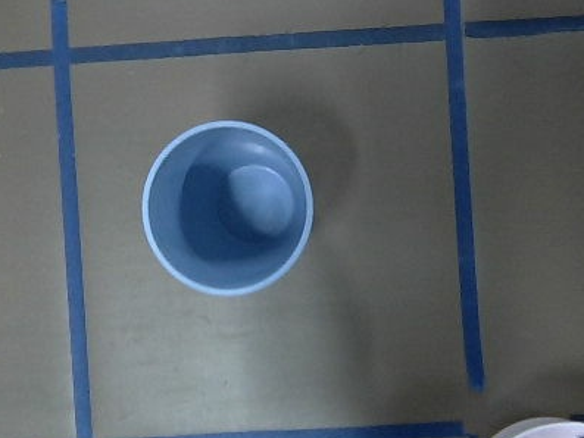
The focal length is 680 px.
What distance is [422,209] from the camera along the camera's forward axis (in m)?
0.401

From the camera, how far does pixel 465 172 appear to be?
15.67 inches

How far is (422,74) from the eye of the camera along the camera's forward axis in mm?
397

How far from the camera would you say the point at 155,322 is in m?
0.416

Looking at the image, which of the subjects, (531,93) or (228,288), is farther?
(531,93)

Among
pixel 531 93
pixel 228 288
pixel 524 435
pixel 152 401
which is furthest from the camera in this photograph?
pixel 152 401

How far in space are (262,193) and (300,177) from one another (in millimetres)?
82

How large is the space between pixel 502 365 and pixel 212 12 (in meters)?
0.271

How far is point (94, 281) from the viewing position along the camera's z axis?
0.417m

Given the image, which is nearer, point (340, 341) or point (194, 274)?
point (194, 274)

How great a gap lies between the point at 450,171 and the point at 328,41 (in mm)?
105

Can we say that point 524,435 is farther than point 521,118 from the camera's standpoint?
No

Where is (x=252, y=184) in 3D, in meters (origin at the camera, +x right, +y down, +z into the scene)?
(-0.024, -0.021, 0.407)

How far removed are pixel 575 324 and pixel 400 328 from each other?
0.338ft

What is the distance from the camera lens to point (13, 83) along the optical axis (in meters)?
0.415

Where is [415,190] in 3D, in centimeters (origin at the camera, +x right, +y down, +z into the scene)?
(7.3, -1.7, 40.1)

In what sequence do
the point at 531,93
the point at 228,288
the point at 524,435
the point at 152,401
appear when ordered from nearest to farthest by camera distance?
the point at 228,288 → the point at 524,435 → the point at 531,93 → the point at 152,401

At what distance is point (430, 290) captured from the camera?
40.3cm

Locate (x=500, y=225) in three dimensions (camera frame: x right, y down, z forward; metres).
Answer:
(0.124, 0.004, 0.398)

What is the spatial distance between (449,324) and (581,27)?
0.191 meters

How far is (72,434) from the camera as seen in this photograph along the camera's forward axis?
42.2 centimetres

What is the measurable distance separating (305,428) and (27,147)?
0.238m

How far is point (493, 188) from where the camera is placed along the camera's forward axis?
1.304 ft
